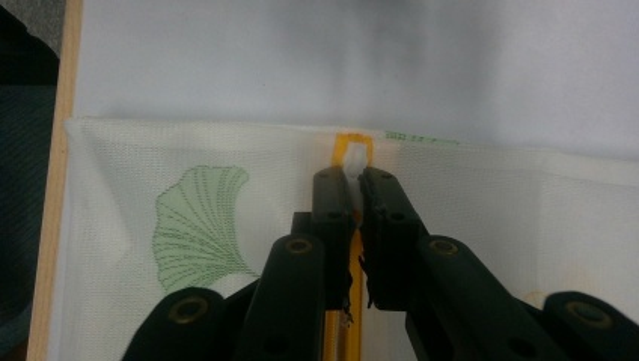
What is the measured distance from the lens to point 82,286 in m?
0.113

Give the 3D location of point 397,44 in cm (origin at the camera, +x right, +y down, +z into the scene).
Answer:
(3.1, -5.3, 12.8)

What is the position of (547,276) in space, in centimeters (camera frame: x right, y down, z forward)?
(8.8, 3.7, 12.6)

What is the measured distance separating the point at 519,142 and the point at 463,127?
0.077ft

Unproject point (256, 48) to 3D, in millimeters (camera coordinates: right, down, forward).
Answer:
(-23, -50, 123)

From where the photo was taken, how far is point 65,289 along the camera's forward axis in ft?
0.371

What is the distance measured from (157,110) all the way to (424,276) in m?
0.105

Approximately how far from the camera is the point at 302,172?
106 mm

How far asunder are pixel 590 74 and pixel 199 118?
0.156 m

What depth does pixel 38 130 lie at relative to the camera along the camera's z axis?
0.622 ft

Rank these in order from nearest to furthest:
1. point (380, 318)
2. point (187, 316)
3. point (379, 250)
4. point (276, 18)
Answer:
1. point (187, 316)
2. point (379, 250)
3. point (380, 318)
4. point (276, 18)

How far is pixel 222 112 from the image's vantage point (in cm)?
12.0

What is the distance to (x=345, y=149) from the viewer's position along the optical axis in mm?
104

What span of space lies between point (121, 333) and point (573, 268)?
0.169 m

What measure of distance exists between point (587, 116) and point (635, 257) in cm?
5.8

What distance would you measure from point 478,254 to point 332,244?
0.079 meters

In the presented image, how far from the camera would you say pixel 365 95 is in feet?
0.413

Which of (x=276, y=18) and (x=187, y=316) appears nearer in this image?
(x=187, y=316)

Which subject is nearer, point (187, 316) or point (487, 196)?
point (187, 316)

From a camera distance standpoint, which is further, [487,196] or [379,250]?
[487,196]

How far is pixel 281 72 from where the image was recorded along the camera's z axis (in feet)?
0.404

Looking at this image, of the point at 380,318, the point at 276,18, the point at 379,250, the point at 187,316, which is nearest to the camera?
the point at 187,316

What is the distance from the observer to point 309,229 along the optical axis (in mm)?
79
